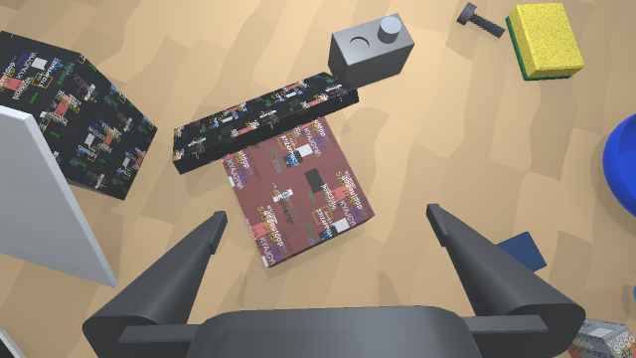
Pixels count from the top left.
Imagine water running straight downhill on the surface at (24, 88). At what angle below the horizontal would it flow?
Approx. 0 deg.
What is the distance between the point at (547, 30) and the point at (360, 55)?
Approx. 23.3 centimetres.
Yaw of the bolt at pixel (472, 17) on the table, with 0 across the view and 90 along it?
Approx. 34 deg.
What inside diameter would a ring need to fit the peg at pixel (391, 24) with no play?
Approx. 2.0 centimetres.
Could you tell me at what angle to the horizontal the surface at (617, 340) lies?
Approx. 0 deg.
